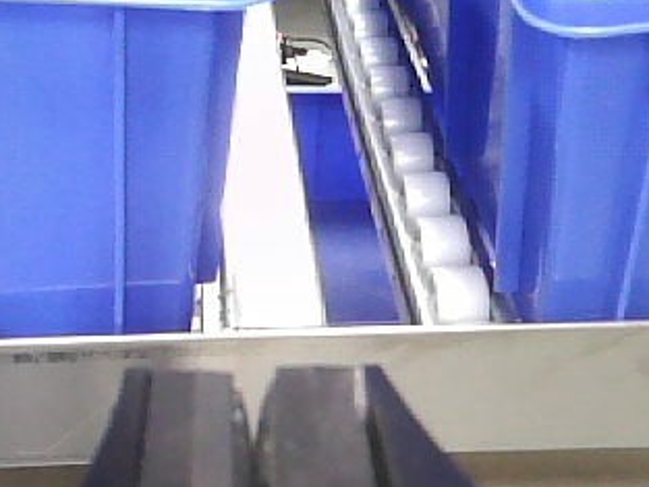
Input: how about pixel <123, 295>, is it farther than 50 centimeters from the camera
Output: No
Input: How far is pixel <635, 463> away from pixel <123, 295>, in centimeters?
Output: It's about 21.5 centimeters.
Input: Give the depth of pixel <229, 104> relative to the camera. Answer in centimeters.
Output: 34.8 centimeters or so.
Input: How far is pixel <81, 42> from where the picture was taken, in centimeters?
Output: Approximately 30.7 centimeters.
